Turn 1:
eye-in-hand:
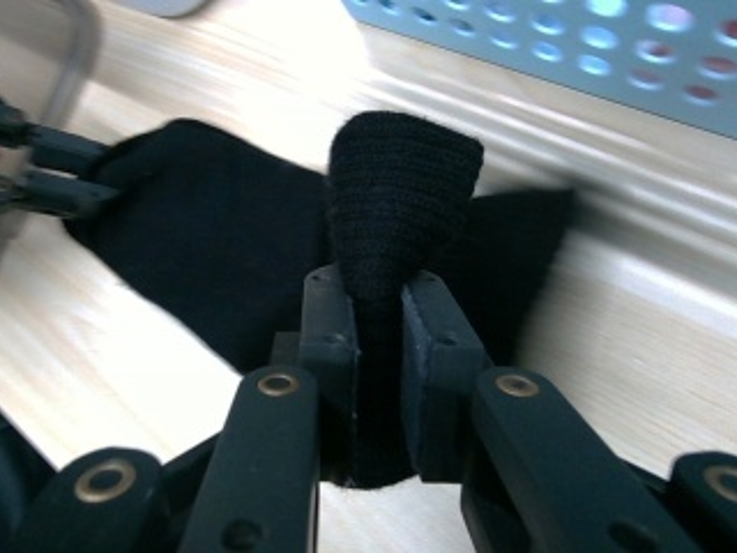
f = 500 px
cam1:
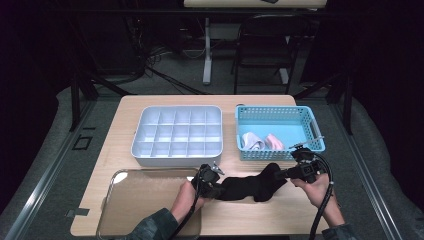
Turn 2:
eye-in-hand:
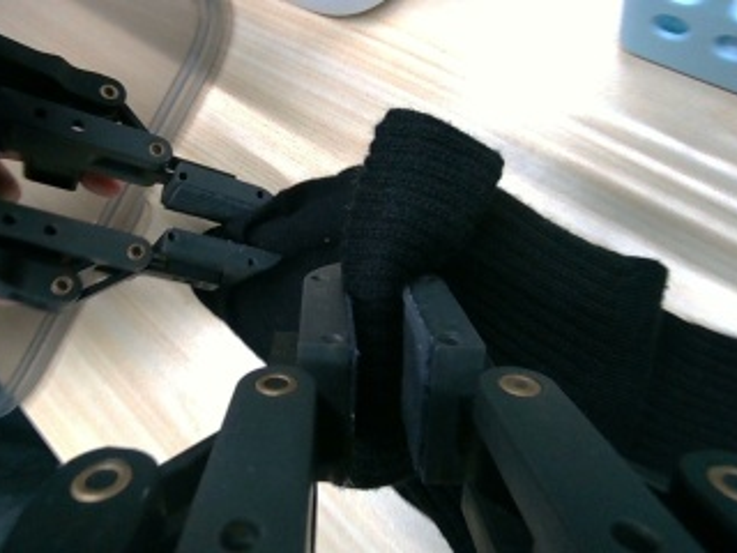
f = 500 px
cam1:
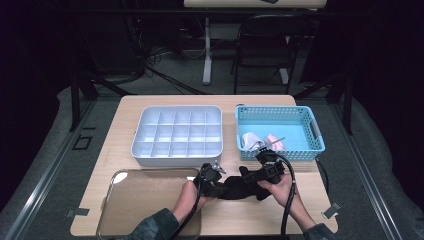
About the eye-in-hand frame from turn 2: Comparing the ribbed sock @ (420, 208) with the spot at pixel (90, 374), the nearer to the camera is the ribbed sock @ (420, 208).
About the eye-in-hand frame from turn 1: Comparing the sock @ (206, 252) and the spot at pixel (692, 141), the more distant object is the sock @ (206, 252).
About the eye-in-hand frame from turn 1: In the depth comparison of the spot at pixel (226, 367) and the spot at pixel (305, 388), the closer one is the spot at pixel (305, 388).
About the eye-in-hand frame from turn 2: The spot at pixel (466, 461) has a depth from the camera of 77 millimeters.
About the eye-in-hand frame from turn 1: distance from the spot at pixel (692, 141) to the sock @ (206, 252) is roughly 186 millimeters
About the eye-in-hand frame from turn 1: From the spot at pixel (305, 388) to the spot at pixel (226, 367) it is 151 millimeters.
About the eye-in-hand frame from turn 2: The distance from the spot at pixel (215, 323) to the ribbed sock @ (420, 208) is 126 millimeters.
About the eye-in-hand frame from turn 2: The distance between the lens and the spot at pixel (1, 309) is 238 millimeters.
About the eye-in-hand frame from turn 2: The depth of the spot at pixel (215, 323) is 195 millimeters.
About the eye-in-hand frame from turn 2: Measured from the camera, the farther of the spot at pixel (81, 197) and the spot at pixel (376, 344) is the spot at pixel (81, 197).
